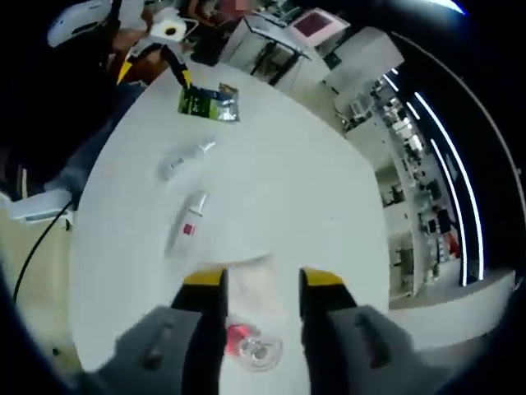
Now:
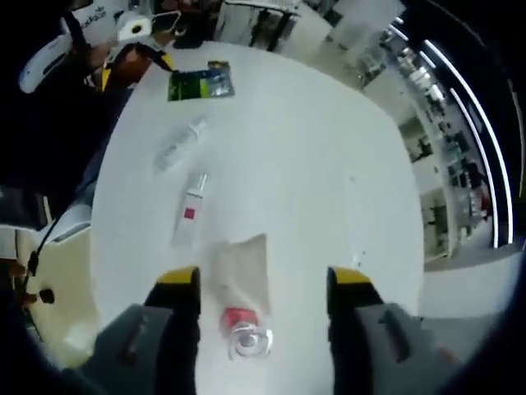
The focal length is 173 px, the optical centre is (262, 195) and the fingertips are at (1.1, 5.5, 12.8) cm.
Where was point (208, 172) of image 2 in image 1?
[208, 191]
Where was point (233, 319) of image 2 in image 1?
[239, 333]
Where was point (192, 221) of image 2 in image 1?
[189, 237]
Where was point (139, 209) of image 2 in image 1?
[134, 214]
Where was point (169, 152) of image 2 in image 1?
[176, 165]
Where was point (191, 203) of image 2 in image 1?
[191, 219]
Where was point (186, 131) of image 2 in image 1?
[193, 147]
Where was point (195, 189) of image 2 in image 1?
[195, 207]
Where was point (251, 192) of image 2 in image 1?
[245, 217]
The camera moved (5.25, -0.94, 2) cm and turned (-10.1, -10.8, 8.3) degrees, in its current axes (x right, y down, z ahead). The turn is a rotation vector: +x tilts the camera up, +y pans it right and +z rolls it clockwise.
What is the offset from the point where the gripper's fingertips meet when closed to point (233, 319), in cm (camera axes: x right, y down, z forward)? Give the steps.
Match in image 1: (239, 333)
Lens distortion: too large to triangulate
Depth by eye: about 13.4 cm
Right of the camera: about -2.7 cm
Down from the camera: about 12.0 cm
Offset = (right, down, depth) - fingertips = (-2.7, 12.0, 13.4) - (1.1, 5.5, 12.8) = (-3.8, 6.5, 0.6) cm
Between the fingers? no
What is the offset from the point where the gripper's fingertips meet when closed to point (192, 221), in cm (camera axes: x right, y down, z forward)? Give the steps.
Match in image 1: (189, 237)
Lens distortion: small
Corrected for the turn = (189, 237) rotated by (10.1, 10.8, -8.3) degrees = (231, 211)
Disparity in x = 231 - 192 = 39 px
Pixels from centre = 231 - 262 = -31 px
Depth = (focal length * move right - pixels from centre * move ahead) / disparity = (173 * 5.25 - (-31) * 2) / 39 = (908.25 - (-62)) / 39 = 970.25 / 39 = 24.9 cm
Right of the camera: about -10.7 cm
Down from the camera: about 4.0 cm
Offset = (right, down, depth) - fingertips = (-10.7, 4.0, 24.9) - (1.1, 5.5, 12.8) = (-11.8, -1.5, 12.1) cm
Between the fingers? no
